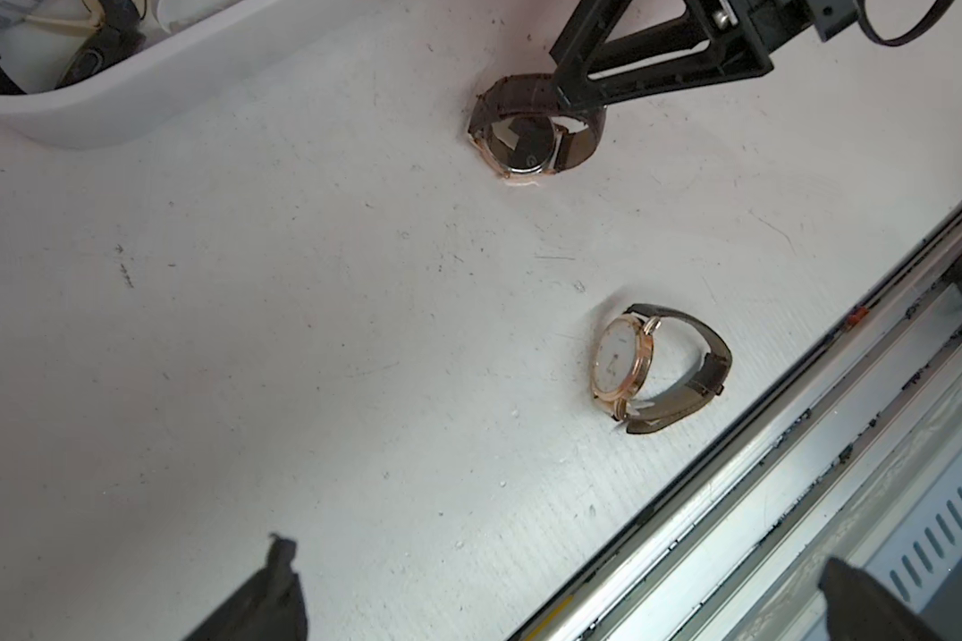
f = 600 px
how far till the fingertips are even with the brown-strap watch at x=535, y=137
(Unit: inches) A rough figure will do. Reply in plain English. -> Ignoring sideways offset, the brown-strap watch at x=535, y=137 is ahead of the fingertips along the gripper's axis by 8 inches.
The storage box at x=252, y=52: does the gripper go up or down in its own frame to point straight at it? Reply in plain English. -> In gripper coordinates, the vertical direction toward the storage box at x=252, y=52 is up.
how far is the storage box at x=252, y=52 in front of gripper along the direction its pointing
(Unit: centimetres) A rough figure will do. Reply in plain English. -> To be level with the storage box at x=252, y=52, the gripper must still advance 20 centimetres.
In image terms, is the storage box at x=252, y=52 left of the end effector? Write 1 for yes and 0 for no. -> 1
